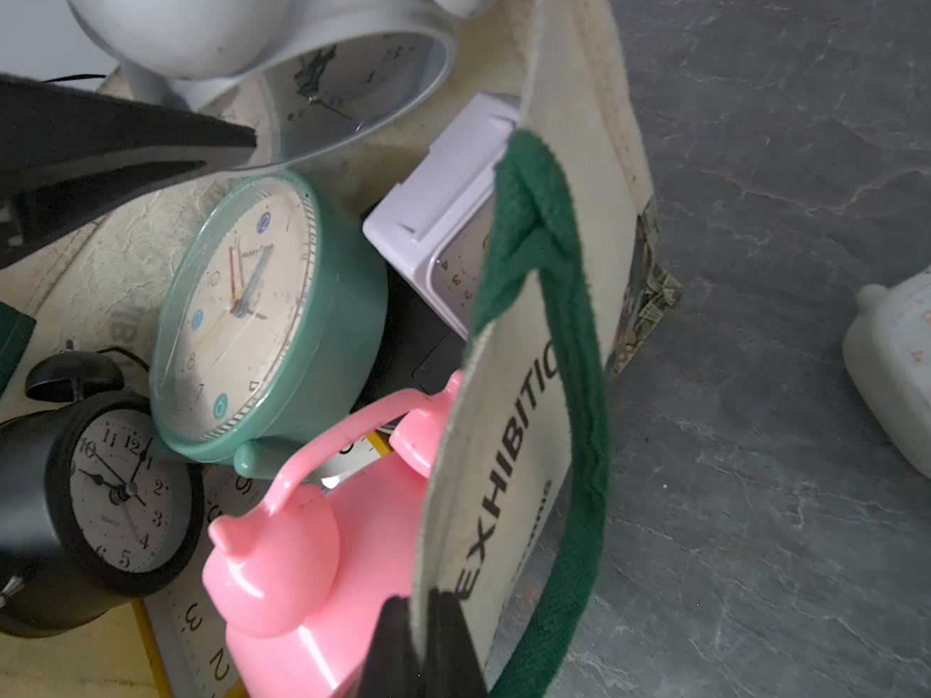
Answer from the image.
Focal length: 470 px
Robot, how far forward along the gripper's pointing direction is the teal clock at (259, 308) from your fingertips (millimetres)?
approximately 119 mm
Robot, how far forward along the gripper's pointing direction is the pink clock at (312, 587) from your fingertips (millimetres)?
approximately 19 mm
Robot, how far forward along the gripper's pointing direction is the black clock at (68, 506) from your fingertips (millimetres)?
approximately 72 mm
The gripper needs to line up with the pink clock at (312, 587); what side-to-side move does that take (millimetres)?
left: 27 mm
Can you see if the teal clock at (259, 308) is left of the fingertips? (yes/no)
yes
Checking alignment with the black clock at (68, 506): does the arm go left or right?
left
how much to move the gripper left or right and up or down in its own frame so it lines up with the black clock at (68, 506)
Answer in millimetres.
left: 133 mm and down: 42 mm
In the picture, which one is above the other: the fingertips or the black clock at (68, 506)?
the black clock at (68, 506)
